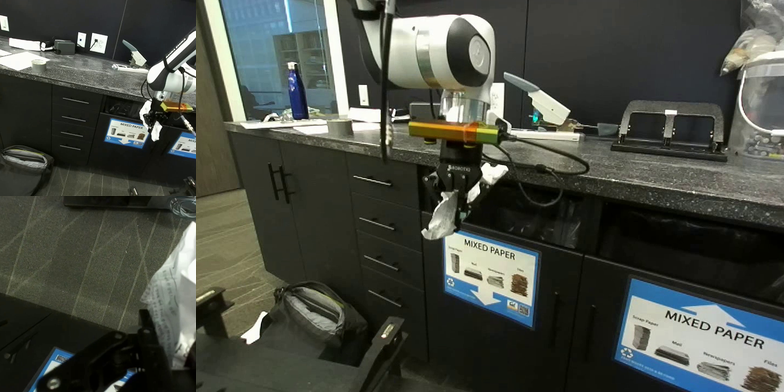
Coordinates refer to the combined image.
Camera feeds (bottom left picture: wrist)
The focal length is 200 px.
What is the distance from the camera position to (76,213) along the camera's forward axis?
90.6 centimetres

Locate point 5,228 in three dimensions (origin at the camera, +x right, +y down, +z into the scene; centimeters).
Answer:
(-40.5, -29.0, 92.5)

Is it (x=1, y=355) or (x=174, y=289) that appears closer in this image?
(x=174, y=289)

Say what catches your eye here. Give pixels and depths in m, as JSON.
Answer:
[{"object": "paper", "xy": [177, 302], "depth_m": 0.121}]

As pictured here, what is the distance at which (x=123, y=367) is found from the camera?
0.12m

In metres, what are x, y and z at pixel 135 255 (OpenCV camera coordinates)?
(0.175, -0.180, 0.913)

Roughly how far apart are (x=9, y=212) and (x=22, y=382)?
2.646ft

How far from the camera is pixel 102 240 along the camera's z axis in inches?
35.92

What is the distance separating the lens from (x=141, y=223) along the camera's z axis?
0.90 meters

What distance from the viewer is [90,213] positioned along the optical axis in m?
0.90

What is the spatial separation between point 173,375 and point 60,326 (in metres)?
0.64

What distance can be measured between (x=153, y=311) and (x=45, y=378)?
0.274 feet

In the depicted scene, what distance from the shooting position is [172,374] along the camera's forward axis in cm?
8.6

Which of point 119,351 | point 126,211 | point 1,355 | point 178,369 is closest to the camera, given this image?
point 178,369

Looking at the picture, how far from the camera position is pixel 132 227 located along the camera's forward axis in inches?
35.49

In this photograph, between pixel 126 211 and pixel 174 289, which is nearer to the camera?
pixel 174 289

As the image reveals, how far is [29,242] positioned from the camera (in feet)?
3.04

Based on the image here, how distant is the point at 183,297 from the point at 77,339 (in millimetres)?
536
